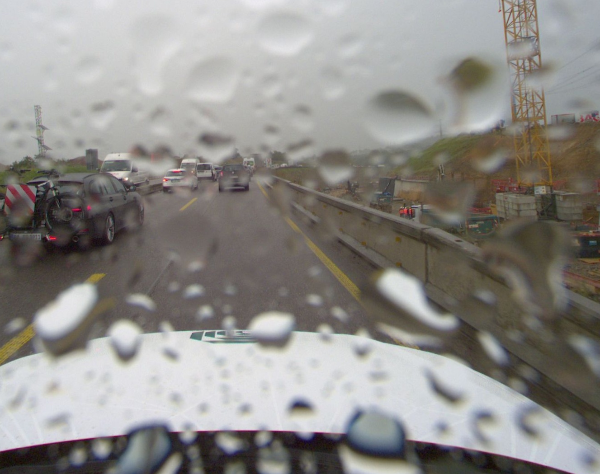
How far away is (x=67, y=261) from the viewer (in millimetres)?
6788

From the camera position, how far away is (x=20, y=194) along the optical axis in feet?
20.0

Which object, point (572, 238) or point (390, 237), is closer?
point (390, 237)

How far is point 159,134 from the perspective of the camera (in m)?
23.6

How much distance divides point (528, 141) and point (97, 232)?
120ft

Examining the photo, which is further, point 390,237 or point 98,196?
point 98,196

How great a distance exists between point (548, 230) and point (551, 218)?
320cm

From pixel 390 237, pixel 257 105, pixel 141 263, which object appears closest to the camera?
pixel 390 237

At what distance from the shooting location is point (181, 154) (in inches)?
951

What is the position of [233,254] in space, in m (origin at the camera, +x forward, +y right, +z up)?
(7.65, -1.19, -0.30)

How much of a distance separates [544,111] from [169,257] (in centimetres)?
3666

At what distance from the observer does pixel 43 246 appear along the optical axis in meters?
6.26

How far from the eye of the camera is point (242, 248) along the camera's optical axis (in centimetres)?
810

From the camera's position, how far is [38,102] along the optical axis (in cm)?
606

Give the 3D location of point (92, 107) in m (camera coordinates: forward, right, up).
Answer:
(6.42, -3.37, 2.03)

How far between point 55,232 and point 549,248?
114ft

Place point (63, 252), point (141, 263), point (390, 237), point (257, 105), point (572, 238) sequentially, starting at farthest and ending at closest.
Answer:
1. point (572, 238)
2. point (257, 105)
3. point (141, 263)
4. point (63, 252)
5. point (390, 237)

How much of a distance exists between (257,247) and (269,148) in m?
23.2

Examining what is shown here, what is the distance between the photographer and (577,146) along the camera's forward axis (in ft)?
287

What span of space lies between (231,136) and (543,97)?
2542cm

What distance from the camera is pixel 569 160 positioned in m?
83.7

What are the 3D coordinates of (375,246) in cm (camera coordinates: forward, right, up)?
(707, 106, -11)

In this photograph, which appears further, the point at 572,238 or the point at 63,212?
the point at 572,238
